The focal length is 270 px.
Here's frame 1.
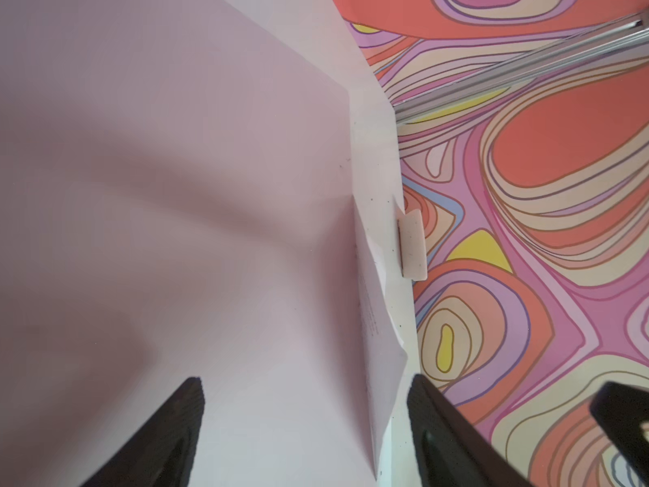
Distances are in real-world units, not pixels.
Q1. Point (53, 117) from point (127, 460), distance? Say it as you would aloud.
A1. Four inches

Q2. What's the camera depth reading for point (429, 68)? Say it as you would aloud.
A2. Twenty-two inches

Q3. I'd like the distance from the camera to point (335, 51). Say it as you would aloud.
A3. Fourteen inches

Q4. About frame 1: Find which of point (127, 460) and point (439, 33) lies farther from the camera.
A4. Point (439, 33)

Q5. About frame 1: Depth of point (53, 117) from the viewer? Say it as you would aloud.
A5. Three inches

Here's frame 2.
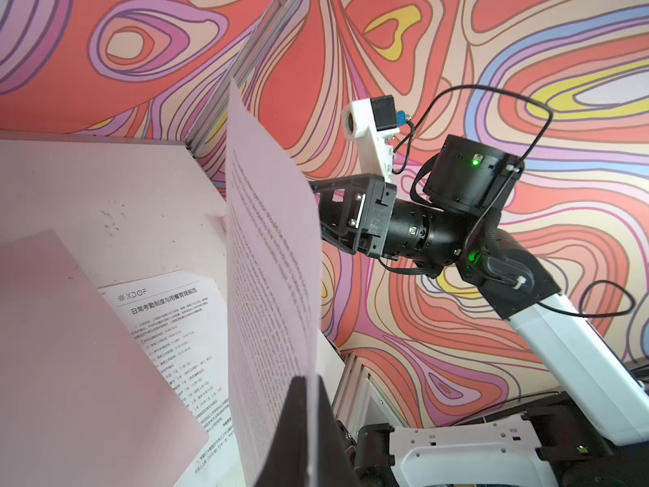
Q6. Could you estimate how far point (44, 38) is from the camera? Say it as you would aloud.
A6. Fourteen inches

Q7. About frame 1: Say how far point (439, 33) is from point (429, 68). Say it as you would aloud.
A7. Three inches

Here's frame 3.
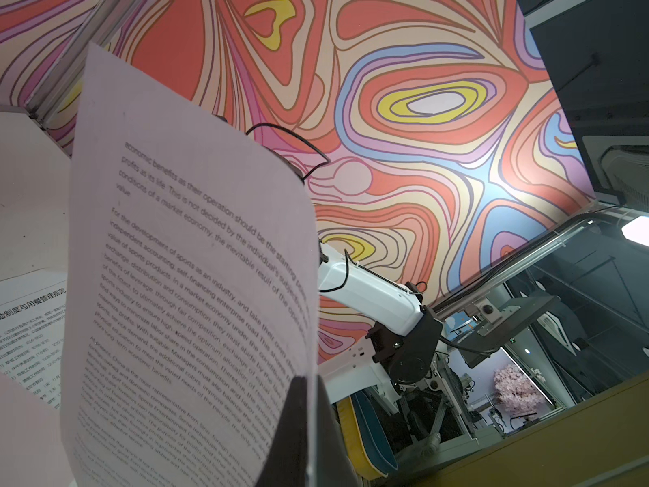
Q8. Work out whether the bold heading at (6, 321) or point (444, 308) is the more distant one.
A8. Point (444, 308)

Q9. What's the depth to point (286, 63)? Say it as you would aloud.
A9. Twenty-three inches

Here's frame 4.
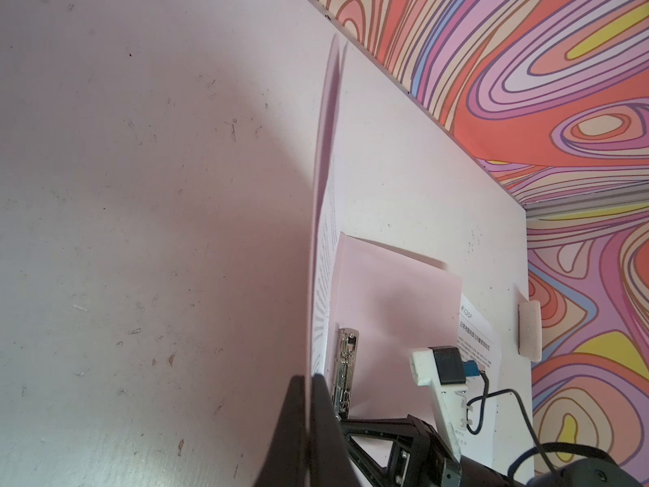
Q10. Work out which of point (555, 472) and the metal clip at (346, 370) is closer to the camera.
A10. Point (555, 472)

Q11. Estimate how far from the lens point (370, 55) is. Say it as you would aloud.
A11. Seventeen inches

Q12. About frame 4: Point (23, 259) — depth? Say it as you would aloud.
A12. Six inches

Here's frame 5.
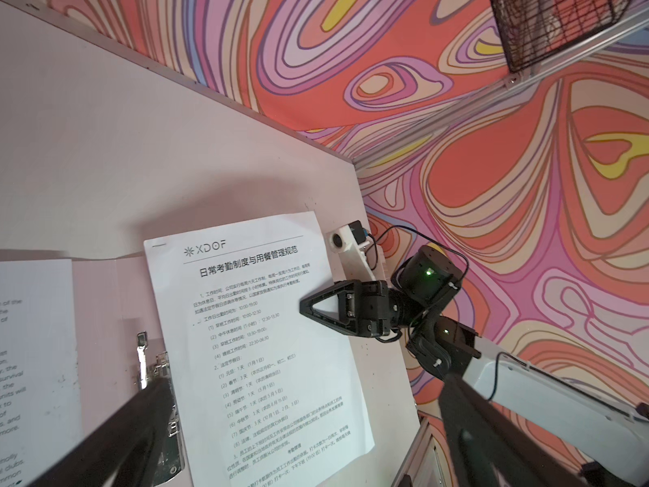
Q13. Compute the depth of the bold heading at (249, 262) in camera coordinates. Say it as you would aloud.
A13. Twelve inches

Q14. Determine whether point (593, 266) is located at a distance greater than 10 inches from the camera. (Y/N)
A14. Y

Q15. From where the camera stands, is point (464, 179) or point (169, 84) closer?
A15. Point (169, 84)

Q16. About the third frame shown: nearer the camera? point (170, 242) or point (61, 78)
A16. Point (170, 242)

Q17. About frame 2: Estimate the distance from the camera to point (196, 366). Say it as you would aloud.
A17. Seventeen inches

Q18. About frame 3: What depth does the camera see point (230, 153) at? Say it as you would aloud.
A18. Three inches

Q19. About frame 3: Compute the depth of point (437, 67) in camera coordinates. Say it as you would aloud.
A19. Twenty-four inches

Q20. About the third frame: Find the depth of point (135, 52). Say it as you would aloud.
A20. Twenty-two inches

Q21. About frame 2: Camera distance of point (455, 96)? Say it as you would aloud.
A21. Twenty-two inches

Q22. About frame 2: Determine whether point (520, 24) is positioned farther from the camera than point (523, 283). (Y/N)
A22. Y

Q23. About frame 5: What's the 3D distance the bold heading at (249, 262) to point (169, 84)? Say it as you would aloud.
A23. Eleven inches

